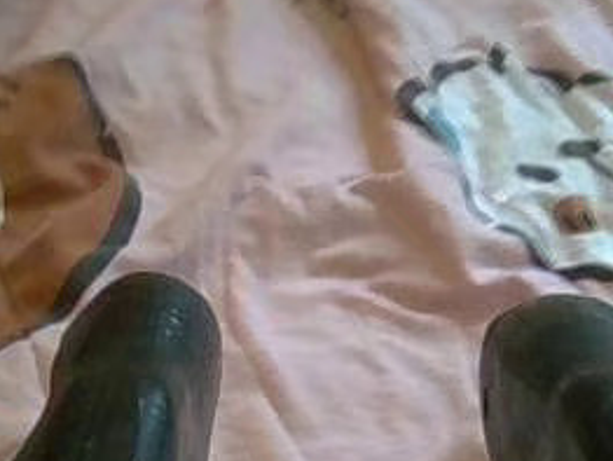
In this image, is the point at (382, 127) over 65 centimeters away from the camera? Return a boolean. False
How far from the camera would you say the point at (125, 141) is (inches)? 17.4 inches
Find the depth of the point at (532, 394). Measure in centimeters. 8.6 centimeters
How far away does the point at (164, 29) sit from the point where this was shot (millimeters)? 525 millimeters
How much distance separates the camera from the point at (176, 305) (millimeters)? 96 millimeters
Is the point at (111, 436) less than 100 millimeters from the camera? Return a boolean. True
